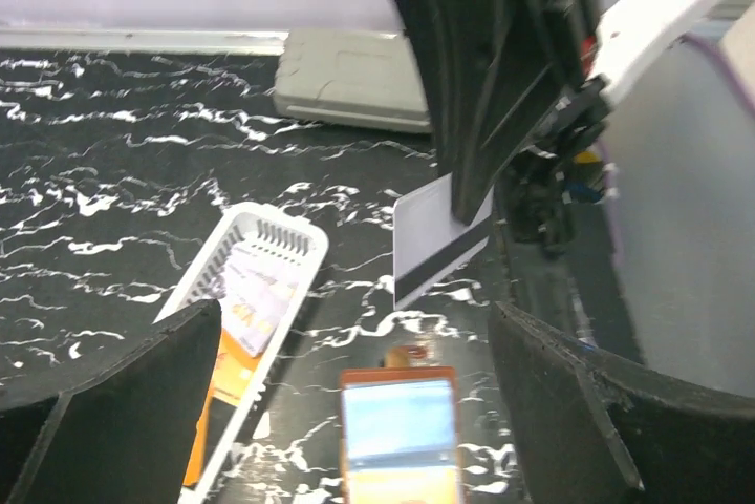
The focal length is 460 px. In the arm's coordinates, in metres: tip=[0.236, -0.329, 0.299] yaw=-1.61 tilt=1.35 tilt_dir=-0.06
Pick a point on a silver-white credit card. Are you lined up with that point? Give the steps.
Silver-white credit card: pixel (436, 242)
Spot straight below the gripper: (331, 423)
Error right in the image ≈ 0.042 m
Error up in the image ≈ 0.051 m
Image right, in the arm's axes = (cos(yaw), sin(yaw)) = (cos(-1.61), sin(-1.61)) = (-0.039, -0.999)
Image up, in the arm's axes = (-sin(yaw), cos(yaw)) = (0.999, -0.039)
Move = error right × image right + error up × image up = 0.042 × (-0.039, -0.999) + 0.051 × (0.999, -0.039) = (0.049, -0.044) m
Target = tip + move = (0.236, -0.329) + (0.049, -0.044) = (0.285, -0.373) m
Distance to move = √(0.049² + (-0.044)²) = 0.066 m
Lined up (within 0.02 m)? 0.066 ≥ 0.02, so no
